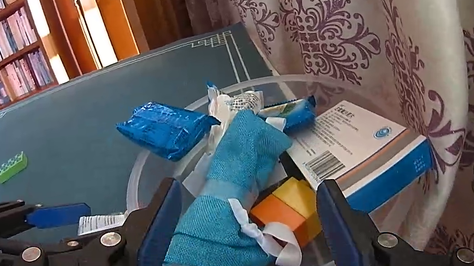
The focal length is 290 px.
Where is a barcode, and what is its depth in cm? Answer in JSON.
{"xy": [322, 166], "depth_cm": 15.4}
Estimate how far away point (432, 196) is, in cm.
12.7
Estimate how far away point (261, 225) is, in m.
0.165
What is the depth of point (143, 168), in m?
0.231
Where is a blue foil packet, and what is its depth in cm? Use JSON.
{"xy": [168, 130], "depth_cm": 22.5}
